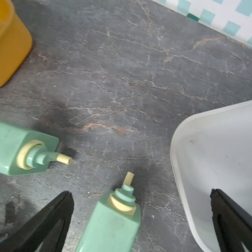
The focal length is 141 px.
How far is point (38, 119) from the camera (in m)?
0.255
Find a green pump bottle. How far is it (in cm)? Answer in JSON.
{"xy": [114, 224], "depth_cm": 14.9}
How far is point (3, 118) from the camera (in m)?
0.255
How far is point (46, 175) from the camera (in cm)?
23.3
